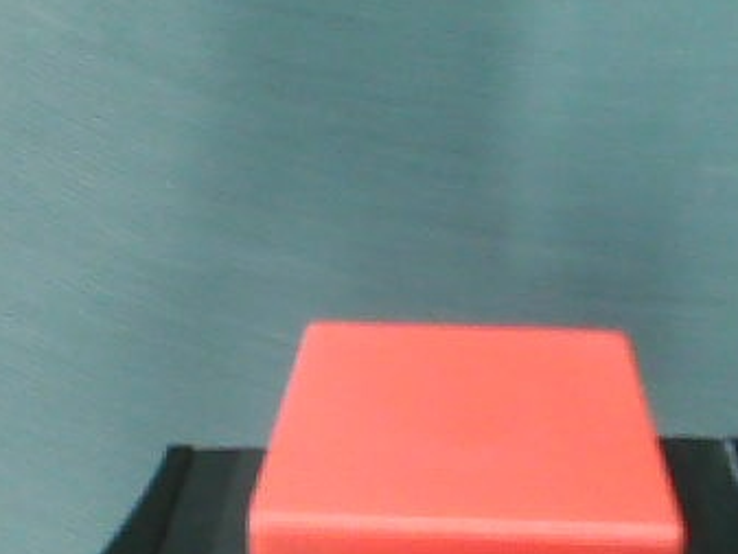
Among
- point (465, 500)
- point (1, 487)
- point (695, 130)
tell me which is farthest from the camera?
point (1, 487)

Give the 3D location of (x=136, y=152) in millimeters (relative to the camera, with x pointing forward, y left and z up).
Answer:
(206, 43, 24)

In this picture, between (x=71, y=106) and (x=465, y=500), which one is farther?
(x=71, y=106)

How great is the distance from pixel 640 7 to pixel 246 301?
9.0 centimetres

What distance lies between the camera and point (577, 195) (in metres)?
0.194

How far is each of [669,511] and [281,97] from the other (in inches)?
5.20

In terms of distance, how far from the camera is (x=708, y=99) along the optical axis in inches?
7.47

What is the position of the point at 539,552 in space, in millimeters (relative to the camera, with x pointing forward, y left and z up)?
(85, -13, -22)

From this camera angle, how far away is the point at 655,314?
0.193 m

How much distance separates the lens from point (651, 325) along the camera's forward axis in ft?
0.634

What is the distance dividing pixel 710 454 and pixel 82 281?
5.35 inches

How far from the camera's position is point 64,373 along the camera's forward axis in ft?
0.688

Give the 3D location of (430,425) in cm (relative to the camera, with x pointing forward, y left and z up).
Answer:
(9.6, -0.5, -1.3)

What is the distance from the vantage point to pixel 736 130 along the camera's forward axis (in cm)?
18.9

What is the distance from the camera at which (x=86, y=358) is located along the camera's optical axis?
20.9 centimetres

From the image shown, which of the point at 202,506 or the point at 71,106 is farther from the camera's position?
the point at 71,106

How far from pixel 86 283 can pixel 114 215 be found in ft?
0.046

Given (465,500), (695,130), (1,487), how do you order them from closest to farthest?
(465,500)
(695,130)
(1,487)

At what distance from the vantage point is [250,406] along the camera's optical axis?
20.5 centimetres

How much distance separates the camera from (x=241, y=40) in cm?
20.2

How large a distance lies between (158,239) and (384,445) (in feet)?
0.397

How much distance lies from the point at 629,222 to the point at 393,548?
0.396 feet

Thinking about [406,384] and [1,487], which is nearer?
[406,384]
